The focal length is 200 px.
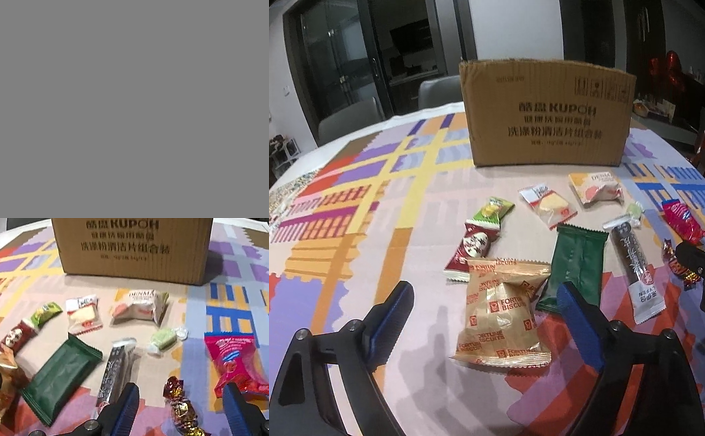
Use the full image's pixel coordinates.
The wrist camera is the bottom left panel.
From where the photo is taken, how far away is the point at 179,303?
0.254 meters

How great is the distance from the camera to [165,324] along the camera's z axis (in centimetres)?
23.0

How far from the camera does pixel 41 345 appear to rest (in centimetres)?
23.0

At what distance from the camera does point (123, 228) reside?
9.45 inches

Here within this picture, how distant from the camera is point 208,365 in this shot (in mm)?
185

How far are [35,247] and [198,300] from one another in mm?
485

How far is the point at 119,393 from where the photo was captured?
16.7cm

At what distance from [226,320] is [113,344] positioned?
137mm

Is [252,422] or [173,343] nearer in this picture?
[252,422]

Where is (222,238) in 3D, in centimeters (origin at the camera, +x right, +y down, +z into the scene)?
(19.8, -21.5, 40.6)

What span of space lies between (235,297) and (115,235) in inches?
7.45

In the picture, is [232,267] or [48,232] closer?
[232,267]

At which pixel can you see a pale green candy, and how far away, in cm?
(167, 337), 20.4 cm

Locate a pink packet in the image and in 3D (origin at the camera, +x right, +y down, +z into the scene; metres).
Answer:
(237,363), at (0.085, 0.031, 0.148)

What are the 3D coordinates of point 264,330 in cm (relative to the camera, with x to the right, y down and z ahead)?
(15.8, 0.4, 20.5)

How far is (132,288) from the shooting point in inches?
11.26

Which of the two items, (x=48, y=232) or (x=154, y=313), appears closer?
(x=154, y=313)

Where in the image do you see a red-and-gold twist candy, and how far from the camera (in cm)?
(186, 411), 13.9 cm

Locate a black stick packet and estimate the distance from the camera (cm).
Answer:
(117,369), 17.4 cm

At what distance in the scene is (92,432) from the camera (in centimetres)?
7.3

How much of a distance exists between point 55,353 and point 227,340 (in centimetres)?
17.9
